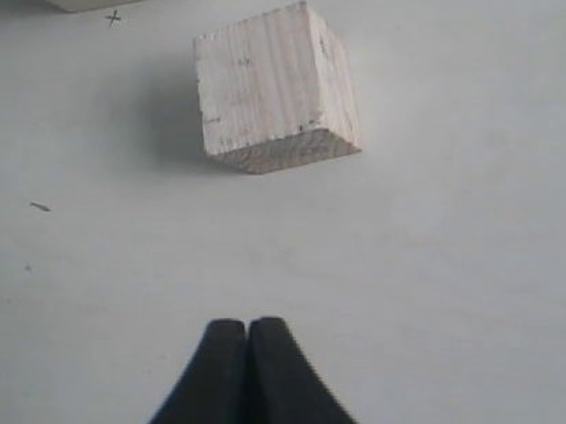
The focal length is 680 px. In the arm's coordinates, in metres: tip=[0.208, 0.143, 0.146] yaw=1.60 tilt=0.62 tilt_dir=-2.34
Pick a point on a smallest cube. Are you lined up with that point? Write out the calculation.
Smallest cube: pixel (276, 91)
Going straight down, the gripper lands at: (420, 297)
Error right in the picture ~ -0.045 m
Error up in the picture ~ 0.078 m
Picture right, in the arm's axes = (cos(yaw), sin(yaw)) = (cos(1.60), sin(1.60)) = (-0.029, 1.000)
Picture up, in the arm's axes = (-sin(yaw), cos(yaw)) = (-1.000, -0.029)
Move = error right * picture right + error up * picture up = -0.045 * (-0.029, 1.000) + 0.078 * (-1.000, -0.029) = (-0.077, -0.047) m
Goal = tip + move = (0.208, 0.143) + (-0.077, -0.047) = (0.131, 0.096) m
Length of the move = sqrt((-0.077)**2 + (-0.047)**2) = 0.090 m
Lined up (within 0.02 m)? 0.090 >= 0.02, so no
